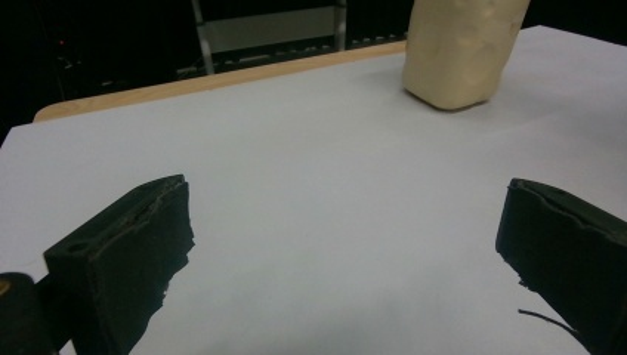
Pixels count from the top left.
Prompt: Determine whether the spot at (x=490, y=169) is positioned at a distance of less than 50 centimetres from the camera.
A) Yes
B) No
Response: A)

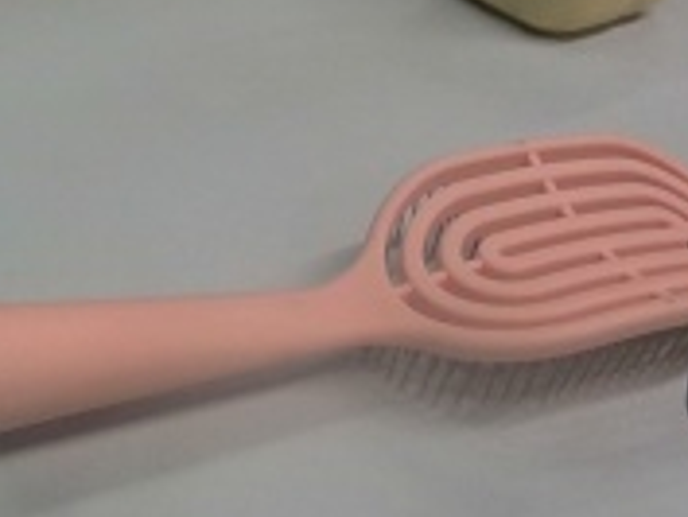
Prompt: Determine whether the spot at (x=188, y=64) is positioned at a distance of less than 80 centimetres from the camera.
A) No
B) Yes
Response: B)

